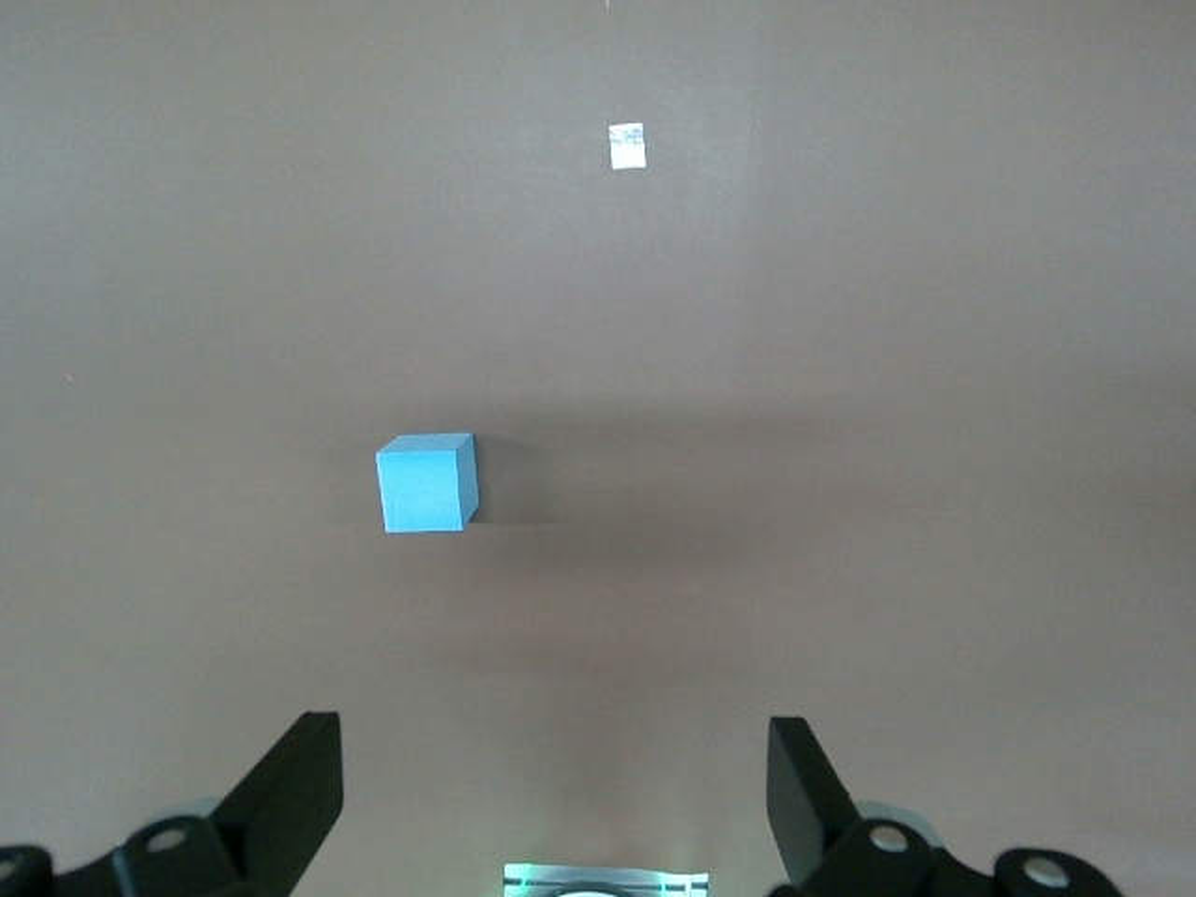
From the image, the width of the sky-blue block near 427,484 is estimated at 7.6 centimeters.
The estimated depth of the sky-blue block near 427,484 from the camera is 52.9 centimeters.
